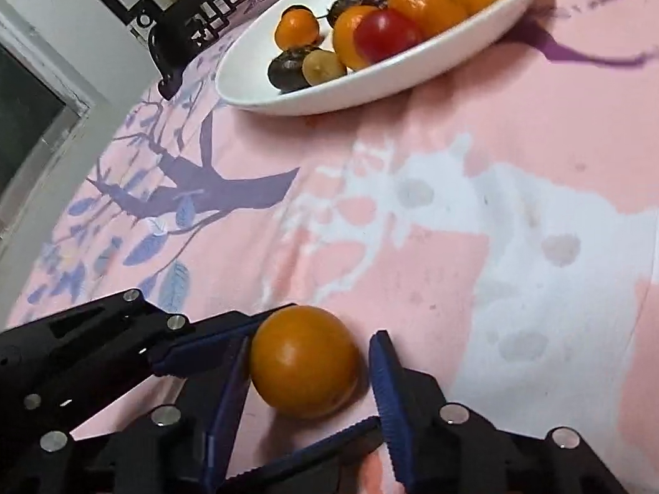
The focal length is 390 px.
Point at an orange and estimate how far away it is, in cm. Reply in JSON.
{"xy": [307, 360], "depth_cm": 10.7}
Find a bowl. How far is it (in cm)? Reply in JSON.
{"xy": [438, 50], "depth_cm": 14.5}
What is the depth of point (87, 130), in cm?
116.0
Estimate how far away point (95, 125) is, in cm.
117.4
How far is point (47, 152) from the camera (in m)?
1.109
